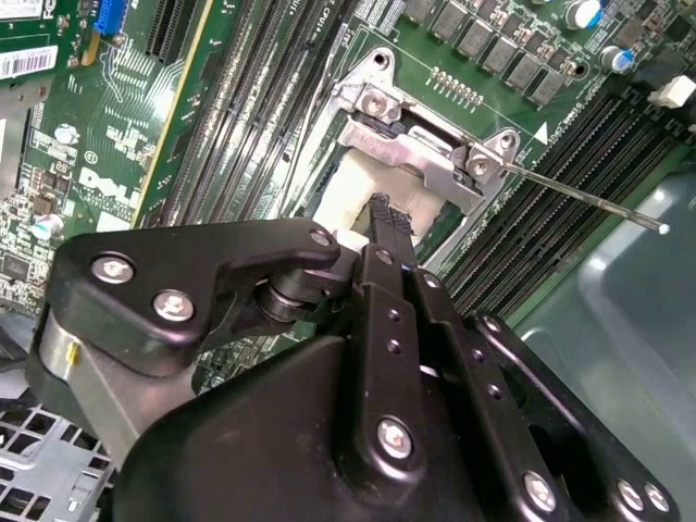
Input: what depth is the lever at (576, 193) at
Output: I'd estimate 12.3 centimeters.
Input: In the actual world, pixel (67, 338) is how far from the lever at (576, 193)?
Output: approx 12.8 centimeters
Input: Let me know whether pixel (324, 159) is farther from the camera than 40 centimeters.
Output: no
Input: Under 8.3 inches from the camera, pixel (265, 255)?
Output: yes
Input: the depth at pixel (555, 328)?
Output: 18.8 centimeters or so.
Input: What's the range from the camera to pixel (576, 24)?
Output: Around 13.6 centimeters.
